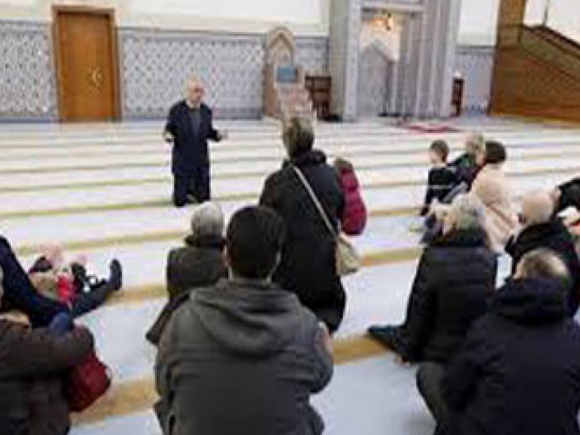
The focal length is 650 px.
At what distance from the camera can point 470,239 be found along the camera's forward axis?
8.83 feet

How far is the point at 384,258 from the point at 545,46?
39.9 feet

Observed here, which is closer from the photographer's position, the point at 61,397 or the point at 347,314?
the point at 61,397

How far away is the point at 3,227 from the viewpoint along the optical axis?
487cm

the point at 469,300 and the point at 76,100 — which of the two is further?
the point at 76,100

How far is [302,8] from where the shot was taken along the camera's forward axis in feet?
43.7

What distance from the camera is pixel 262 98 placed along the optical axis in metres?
13.4

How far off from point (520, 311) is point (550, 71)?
14401 millimetres

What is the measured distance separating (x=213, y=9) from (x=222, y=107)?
6.12 feet

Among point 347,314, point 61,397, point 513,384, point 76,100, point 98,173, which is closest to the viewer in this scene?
point 513,384

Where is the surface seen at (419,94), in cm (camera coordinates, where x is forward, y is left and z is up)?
(1473, -289, 273)

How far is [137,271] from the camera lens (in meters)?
4.04

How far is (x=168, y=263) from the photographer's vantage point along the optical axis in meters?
3.06

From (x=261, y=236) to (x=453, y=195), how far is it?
11.8 ft

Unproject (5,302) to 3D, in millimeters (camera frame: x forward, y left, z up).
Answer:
(2563, 1129, -338)

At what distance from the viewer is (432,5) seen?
1431cm

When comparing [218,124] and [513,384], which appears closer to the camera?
[513,384]

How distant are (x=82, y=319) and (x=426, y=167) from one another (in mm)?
5673

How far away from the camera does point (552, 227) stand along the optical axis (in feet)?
9.78

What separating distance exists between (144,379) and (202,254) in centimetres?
59

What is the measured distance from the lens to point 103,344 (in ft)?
9.92

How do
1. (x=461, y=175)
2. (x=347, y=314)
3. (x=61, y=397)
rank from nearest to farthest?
1. (x=61, y=397)
2. (x=347, y=314)
3. (x=461, y=175)

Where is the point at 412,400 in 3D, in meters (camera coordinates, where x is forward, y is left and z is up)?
(2.65, -0.49, -0.74)
